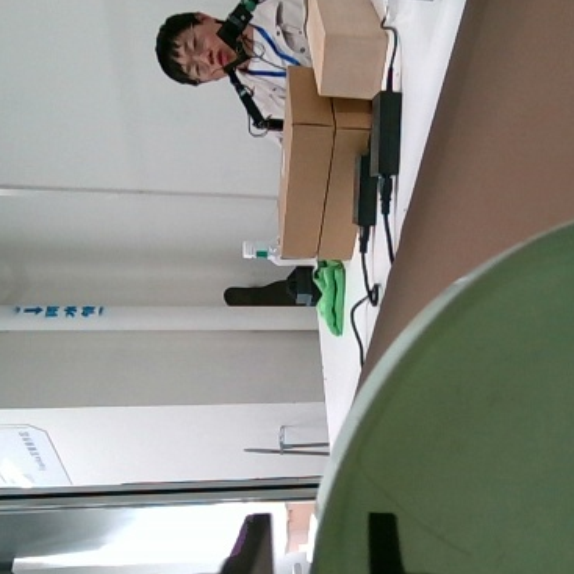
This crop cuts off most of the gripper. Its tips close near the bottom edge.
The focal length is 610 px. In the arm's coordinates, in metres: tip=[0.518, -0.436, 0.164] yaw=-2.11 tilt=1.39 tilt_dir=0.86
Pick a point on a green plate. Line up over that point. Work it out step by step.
Green plate: pixel (573, 434)
Where the gripper would land: (432, 540)
Offset right in the picture ≈ -0.002 m
Offset up in the picture ≈ 0.028 m
Picture right, in the arm's axes = (cos(yaw), sin(yaw)) = (cos(-2.11), sin(-2.11)) = (-0.513, -0.858)
Picture up, in the arm's axes = (-sin(yaw), cos(yaw)) = (0.858, -0.513)
Move = offset right × picture right + offset up × picture up = -0.002 × (-0.513, -0.858) + 0.028 × (0.858, -0.513) = (0.025, -0.013) m
Target = tip + move = (0.518, -0.436) + (0.025, -0.013) = (0.543, -0.449) m
Length of the move = √(0.025² + (-0.013)²) = 0.028 m
Already lined up (within 0.02 m)? 0.028 ≥ 0.02, so no
